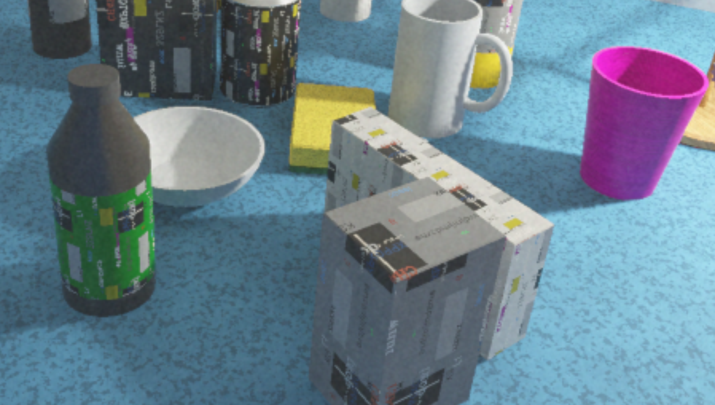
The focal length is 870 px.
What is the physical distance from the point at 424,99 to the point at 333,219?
33.3 cm

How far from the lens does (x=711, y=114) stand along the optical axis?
33.83 inches

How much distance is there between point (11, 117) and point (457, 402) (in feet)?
1.563

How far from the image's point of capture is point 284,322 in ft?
1.924

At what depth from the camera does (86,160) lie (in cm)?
50.6

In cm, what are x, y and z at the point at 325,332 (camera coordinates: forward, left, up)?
(51.2, 1.9, -7.5)

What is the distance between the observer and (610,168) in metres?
0.731

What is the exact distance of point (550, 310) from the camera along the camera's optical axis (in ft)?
2.046

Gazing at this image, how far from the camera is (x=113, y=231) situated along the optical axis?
0.536 m

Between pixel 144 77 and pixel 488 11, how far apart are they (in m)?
0.337

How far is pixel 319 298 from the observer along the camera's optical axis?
50.6cm

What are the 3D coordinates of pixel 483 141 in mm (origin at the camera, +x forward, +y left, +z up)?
(805, -116, 57)

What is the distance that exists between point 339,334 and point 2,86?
0.486m

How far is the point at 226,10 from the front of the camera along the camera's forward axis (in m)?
0.768

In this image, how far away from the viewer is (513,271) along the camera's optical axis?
1.763 feet

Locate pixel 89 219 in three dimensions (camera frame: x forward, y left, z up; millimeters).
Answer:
(526, 164, -10)
